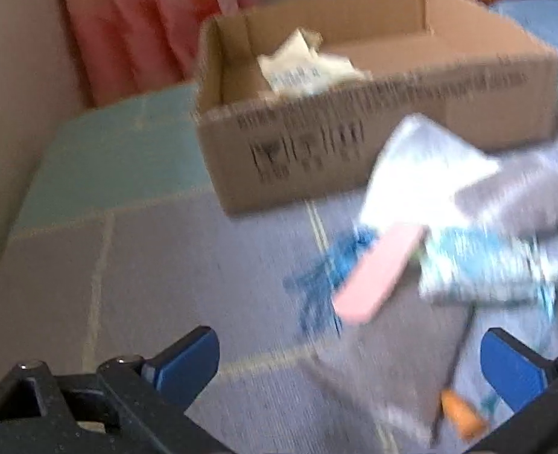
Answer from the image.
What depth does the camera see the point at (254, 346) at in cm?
22.0

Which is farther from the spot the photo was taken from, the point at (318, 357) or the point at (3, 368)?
point at (3, 368)

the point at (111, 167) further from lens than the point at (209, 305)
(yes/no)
Yes.

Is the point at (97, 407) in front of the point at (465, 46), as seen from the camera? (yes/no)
Yes.

